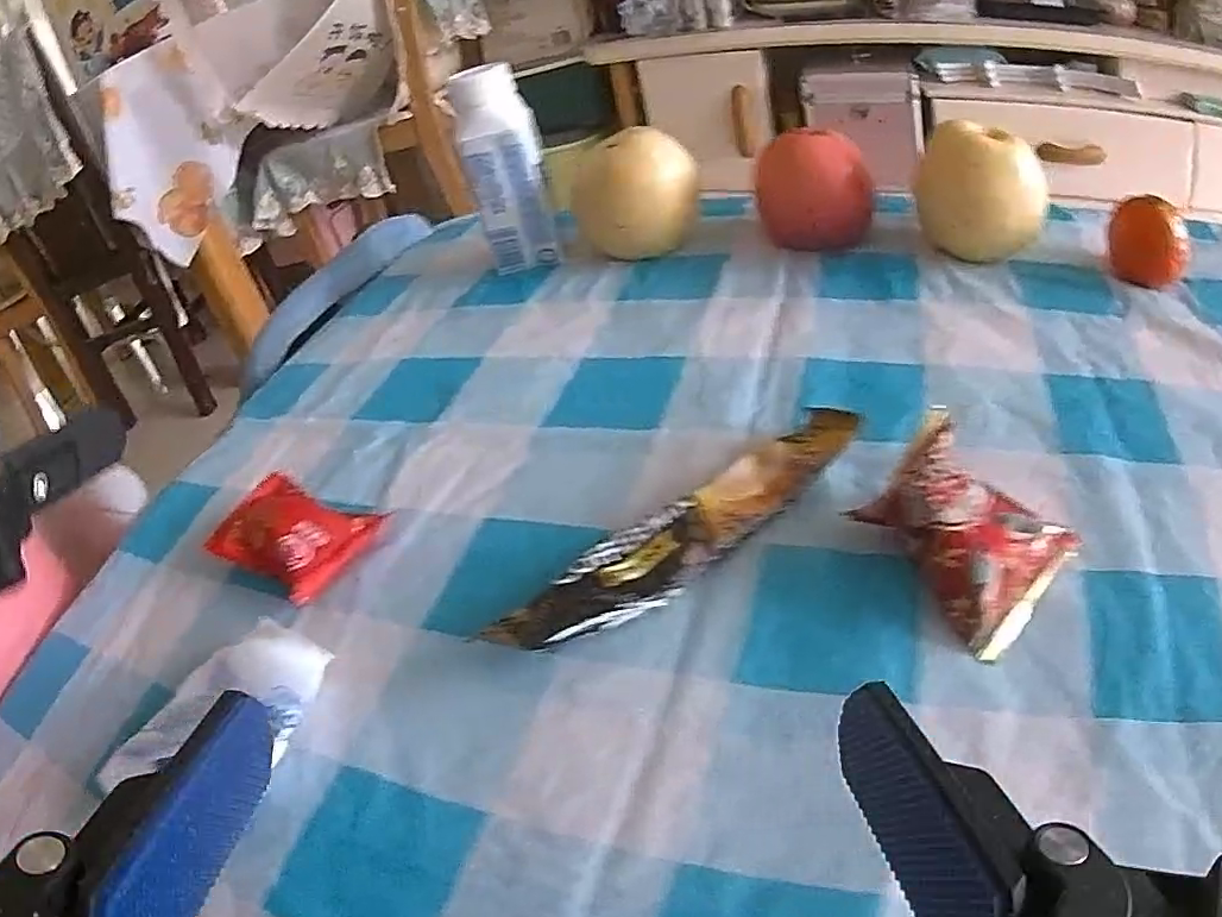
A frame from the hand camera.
- Identify whichever of the red crinkled packet located at (968,547) and the red wrapper located at (293,535) lies farther from the camera.
- Farther: the red wrapper
- In this image, which is closer: the dark long wrapper located at (682,547) or the small orange located at (1148,240)?
- The dark long wrapper is in front.
- Check which of the apple located at (816,190) and the white bottle located at (506,178) is farther from the camera.
- The white bottle is farther.
- will need to grip the dark long wrapper located at (682,547), how wide is it
- roughly 1.0 inches
